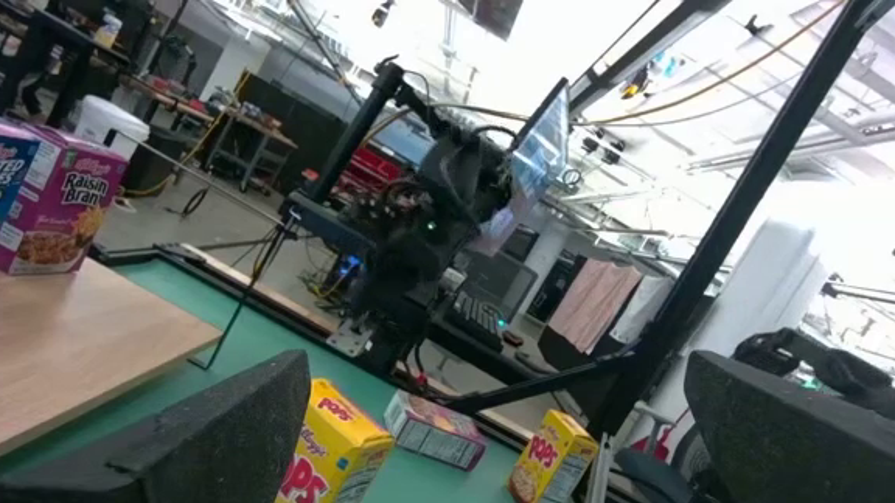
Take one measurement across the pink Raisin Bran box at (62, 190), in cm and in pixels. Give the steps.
Actual size ≈ 12.5 cm
Opposite edges: (36, 272), (80, 139)
Size in the image = sqrt((80 - 36)^2 + (272 - 139)^2) = 140 px
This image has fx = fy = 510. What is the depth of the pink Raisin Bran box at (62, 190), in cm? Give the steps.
Distance = focal length * actual size / size in the image = 510 * 12.5 / 140 = 45.5 cm
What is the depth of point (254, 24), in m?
4.248
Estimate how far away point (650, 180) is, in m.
4.428
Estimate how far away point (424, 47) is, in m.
4.398
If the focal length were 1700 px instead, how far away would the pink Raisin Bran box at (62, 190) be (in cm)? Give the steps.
Distance = focal length * actual size / size in the image = 1700 * 12.5 / 140 = 151.8 cm
